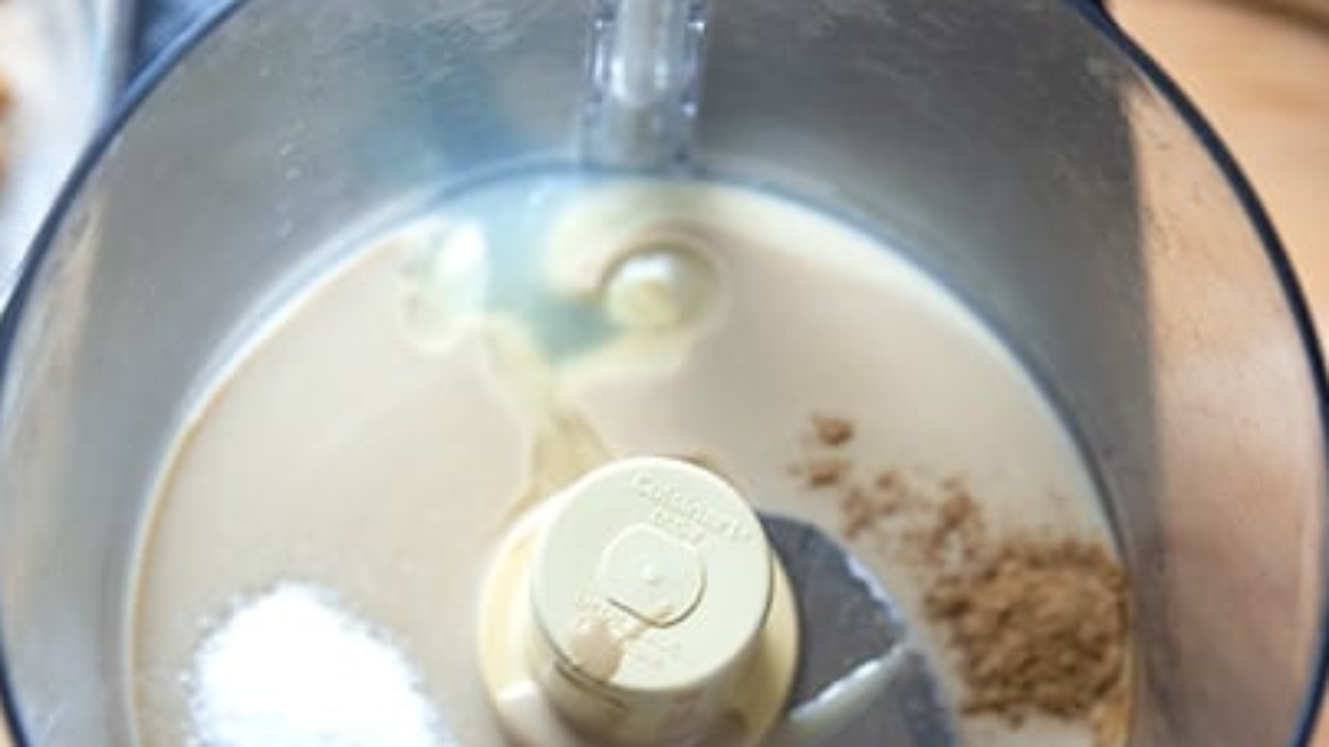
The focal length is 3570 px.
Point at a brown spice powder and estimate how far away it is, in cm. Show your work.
Location: (991, 590)
Opposite edges: (810, 432), (1123, 705)
Size in the image = √((1123 − 810)² + (705 − 432)²) = 415 px
True size ≈ 7.1 cm
Distance = focal length × true size ÷ size in the image = 3570 × 7.1 ÷ 415 = 61.1 cm
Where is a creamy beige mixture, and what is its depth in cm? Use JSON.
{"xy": [406, 544], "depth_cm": 60.6}
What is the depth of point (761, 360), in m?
0.618
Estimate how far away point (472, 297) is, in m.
0.625
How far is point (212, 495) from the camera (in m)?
0.609
